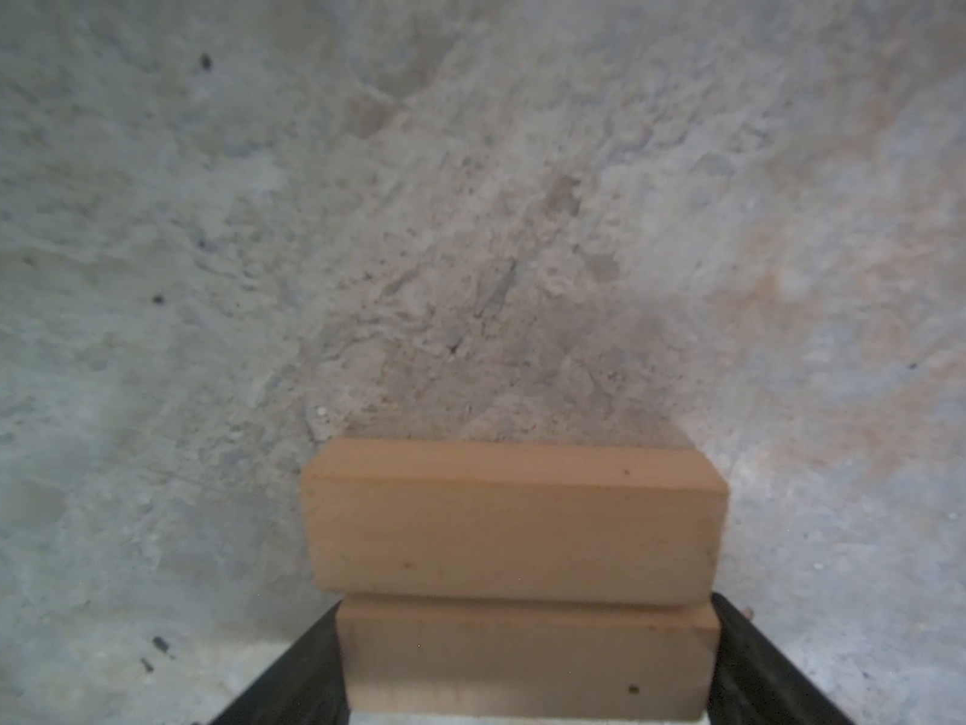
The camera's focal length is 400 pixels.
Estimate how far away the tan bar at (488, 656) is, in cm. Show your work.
Real span ≈ 7.2 cm
Edge pixels: (343, 655), (715, 660)
Span in the image = √((715 − 343)² + (660 − 655)²) = 372 px
Distance from the camera = focal length × real span / span in the image = 400 × 7.2 / 372 = 7.7 cm
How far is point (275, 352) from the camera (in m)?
0.079
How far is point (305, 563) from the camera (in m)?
0.093
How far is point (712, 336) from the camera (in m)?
0.076
